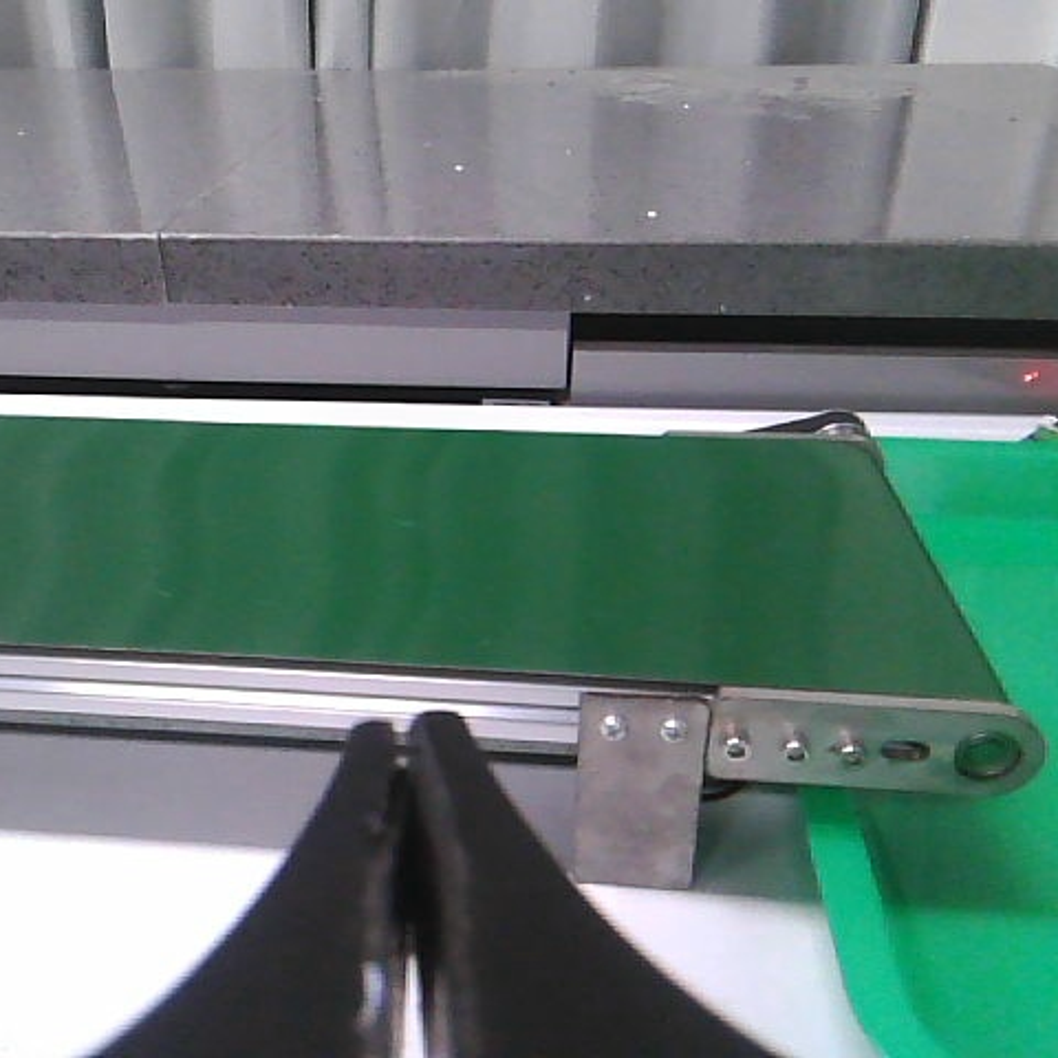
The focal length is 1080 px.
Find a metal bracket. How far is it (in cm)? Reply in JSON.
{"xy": [646, 781], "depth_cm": 29.6}
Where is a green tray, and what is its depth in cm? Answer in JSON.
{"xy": [1001, 884], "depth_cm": 30.8}
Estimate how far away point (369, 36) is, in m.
1.101
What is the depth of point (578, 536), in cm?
35.1
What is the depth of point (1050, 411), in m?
0.583
